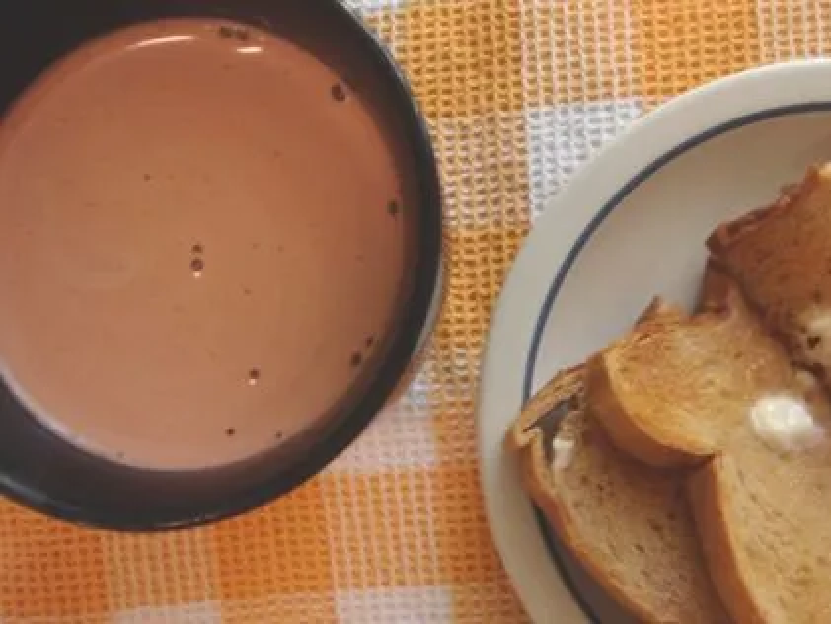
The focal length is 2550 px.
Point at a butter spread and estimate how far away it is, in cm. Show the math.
Pixel: (784, 423)
Opposite edges: (751, 407), (820, 439)
Span in pixels = √((820 − 751)² + (439 − 407)²) = 76 px
True span ≈ 1.8 cm
Distance from the camera = focal length × true span / span in pixels = 2550 × 1.8 / 76 = 60.4 cm
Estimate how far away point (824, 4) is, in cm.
62.3
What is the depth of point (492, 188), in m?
0.624
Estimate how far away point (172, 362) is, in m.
0.547
